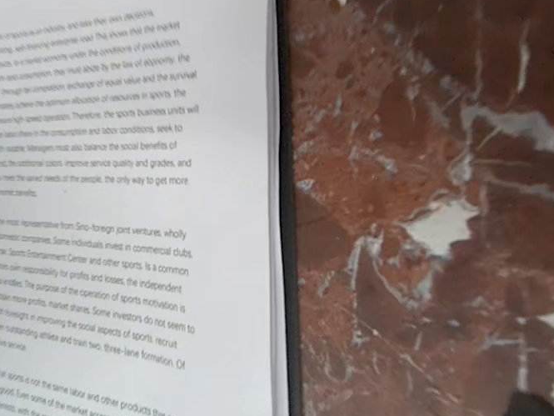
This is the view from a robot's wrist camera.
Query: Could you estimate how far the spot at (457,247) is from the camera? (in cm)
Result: About 18.7 cm.
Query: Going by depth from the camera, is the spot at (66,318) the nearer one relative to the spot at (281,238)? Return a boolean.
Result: false
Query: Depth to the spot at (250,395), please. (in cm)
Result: 21.1 cm, roughly.
